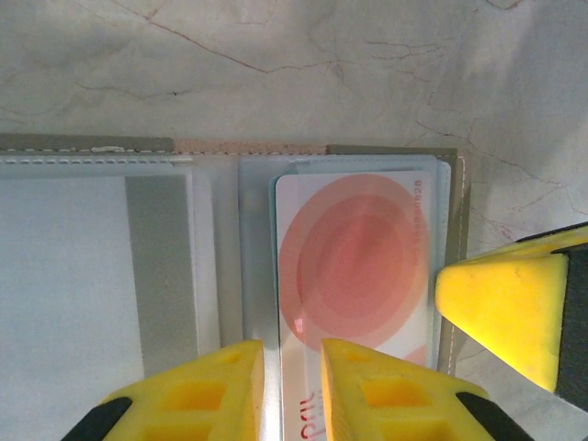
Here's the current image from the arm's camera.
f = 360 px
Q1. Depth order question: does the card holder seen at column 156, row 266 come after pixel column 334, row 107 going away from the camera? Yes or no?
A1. No.

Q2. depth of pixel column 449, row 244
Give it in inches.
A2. 5.5

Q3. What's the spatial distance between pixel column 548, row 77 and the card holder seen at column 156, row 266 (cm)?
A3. 17.7

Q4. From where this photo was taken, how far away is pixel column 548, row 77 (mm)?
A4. 156

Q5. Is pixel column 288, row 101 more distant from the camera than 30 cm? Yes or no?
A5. No.

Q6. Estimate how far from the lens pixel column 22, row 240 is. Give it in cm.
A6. 7.1

